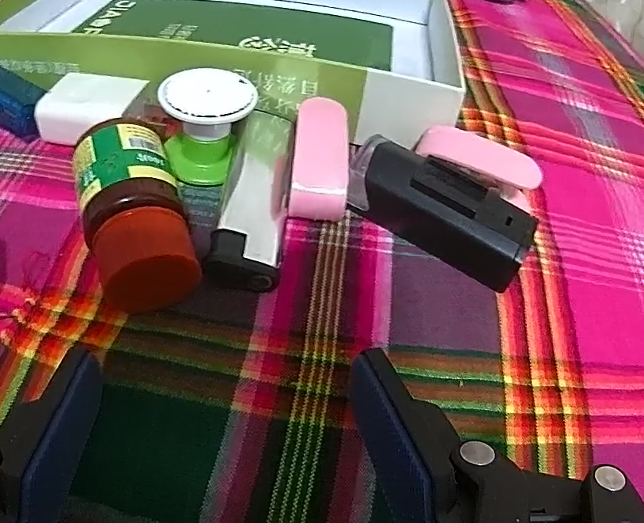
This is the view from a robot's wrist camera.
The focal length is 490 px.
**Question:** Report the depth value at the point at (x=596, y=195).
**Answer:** 198 mm.

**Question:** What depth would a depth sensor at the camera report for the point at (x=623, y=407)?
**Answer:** 132 mm.

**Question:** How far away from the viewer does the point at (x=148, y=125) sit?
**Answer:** 145 mm.

